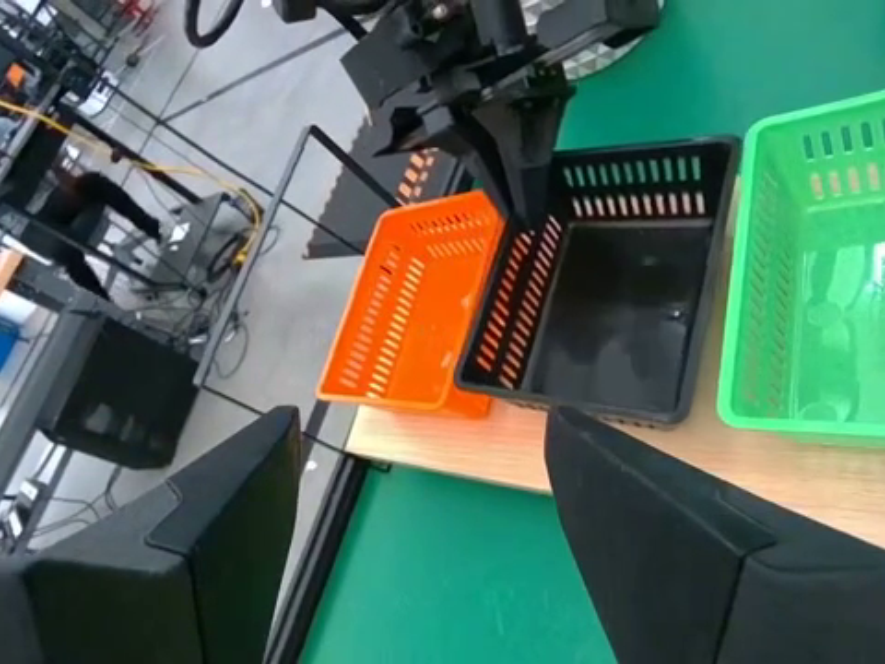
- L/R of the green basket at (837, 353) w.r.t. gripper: Right
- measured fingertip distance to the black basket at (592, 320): 0.274 metres
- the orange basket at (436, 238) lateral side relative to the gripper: Right
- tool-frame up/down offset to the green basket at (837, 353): 0.041 metres down
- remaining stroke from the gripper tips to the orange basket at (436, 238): 0.348 metres
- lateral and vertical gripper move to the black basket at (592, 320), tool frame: 0.121 metres right; 0.055 metres down
